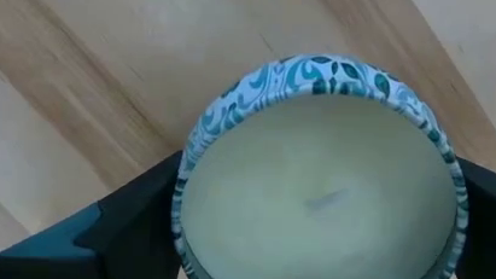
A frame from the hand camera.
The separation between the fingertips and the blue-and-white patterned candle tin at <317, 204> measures 0.024 m.
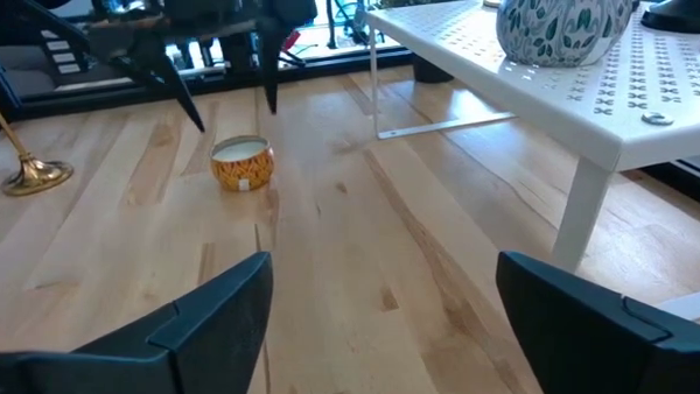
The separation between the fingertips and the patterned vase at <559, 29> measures 0.151 m.
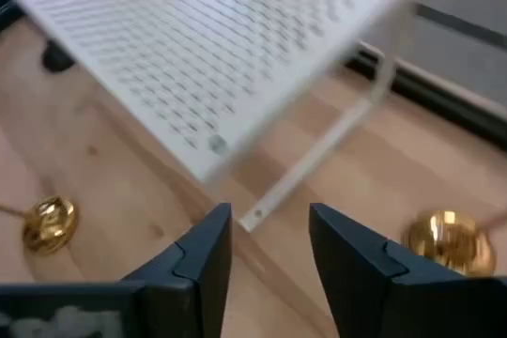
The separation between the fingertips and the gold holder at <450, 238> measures 0.203 m.
